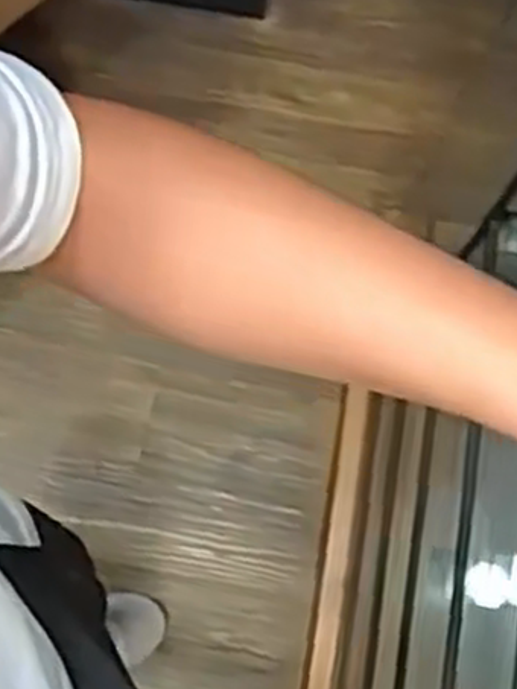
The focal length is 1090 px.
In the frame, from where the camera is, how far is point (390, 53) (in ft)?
5.590

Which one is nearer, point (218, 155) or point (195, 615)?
point (218, 155)

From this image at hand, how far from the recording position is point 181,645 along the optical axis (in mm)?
1485

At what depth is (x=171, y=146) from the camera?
1.371ft

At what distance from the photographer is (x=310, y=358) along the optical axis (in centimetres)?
41.9

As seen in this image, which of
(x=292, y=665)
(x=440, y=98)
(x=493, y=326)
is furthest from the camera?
(x=440, y=98)

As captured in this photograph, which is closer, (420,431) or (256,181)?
(256,181)

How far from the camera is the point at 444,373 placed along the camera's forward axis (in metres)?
0.392

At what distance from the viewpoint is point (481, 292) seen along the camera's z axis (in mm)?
392

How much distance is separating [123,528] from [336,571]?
29.5 cm

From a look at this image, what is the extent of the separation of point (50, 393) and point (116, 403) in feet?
0.312

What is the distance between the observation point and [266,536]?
1.523 metres

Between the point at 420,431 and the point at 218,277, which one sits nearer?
the point at 218,277

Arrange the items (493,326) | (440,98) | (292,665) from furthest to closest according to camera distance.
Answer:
(440,98) > (292,665) > (493,326)

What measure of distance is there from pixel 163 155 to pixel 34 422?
117.1cm

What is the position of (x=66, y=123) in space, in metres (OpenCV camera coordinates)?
(-0.073, -0.083, 0.403)

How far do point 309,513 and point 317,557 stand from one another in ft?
0.196

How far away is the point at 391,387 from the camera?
1.350 feet

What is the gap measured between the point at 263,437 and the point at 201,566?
0.646 ft

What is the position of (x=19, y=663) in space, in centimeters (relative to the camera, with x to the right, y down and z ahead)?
(-10.8, 14.4, 49.5)

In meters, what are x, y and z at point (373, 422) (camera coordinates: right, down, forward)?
(0.156, 0.105, 1.526)

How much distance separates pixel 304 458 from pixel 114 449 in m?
0.267

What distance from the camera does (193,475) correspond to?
1.541m
